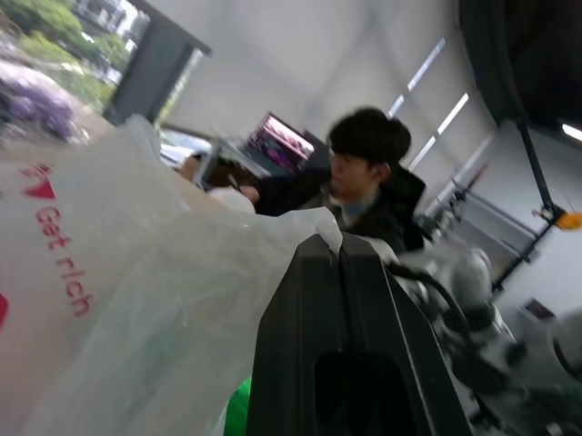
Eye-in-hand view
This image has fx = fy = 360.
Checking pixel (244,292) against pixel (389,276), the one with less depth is pixel (389,276).
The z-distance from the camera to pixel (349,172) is 39.9 inches.
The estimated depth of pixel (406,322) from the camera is 2.5 inches.
